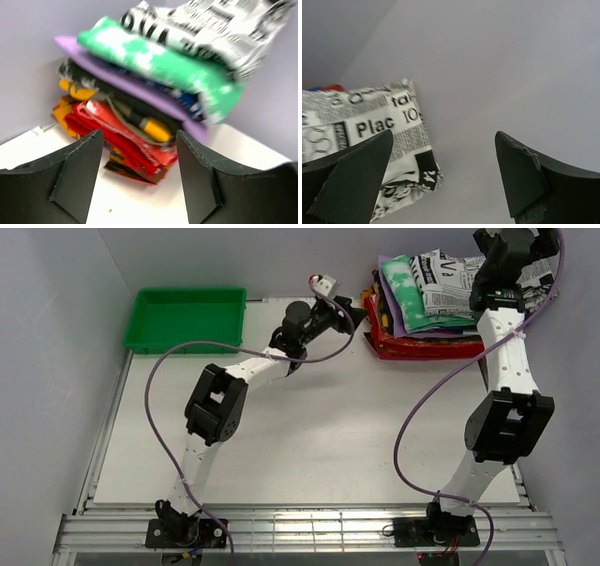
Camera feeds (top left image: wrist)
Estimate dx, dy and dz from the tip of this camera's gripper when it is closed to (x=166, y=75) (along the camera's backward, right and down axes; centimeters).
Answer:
(-8.3, 3.1, -6.5)

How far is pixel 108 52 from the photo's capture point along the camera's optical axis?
0.25 meters

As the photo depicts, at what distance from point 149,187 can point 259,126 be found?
38.5cm

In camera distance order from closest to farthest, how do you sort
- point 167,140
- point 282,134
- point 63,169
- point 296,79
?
point 63,169 → point 167,140 → point 296,79 → point 282,134

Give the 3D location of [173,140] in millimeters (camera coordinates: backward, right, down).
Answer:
(-261, 40, 38)

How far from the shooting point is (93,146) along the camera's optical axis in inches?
4.95

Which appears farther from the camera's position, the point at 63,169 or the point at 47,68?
the point at 47,68

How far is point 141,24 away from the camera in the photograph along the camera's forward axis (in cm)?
27.9

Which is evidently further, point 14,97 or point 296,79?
point 296,79

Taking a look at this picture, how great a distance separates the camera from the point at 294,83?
0.44 metres

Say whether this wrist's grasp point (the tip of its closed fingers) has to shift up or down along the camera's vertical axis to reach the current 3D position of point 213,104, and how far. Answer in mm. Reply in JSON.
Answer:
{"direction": "up", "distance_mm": 29}

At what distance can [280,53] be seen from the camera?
43.1cm

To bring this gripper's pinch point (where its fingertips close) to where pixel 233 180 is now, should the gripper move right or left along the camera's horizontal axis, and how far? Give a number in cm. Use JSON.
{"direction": "right", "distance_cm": 3.0}

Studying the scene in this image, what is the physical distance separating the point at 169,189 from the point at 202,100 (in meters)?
0.20

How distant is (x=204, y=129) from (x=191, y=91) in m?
0.06

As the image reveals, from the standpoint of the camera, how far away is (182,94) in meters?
0.25

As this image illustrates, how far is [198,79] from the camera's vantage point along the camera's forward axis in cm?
22.7

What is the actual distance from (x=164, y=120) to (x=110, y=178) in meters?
0.17

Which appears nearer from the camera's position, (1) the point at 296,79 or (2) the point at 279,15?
(2) the point at 279,15

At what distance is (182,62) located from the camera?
24.4cm

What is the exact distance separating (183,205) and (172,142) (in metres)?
0.15

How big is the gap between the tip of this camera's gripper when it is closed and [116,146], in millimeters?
166

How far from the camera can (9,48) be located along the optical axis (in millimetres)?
276

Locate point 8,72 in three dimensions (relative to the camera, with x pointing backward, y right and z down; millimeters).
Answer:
(-296, -225, -67)

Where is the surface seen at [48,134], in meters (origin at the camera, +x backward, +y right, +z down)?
(-0.389, -0.209, 0.045)

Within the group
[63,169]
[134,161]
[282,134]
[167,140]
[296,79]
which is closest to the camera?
[63,169]

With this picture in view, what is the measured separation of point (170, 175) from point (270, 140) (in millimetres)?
350
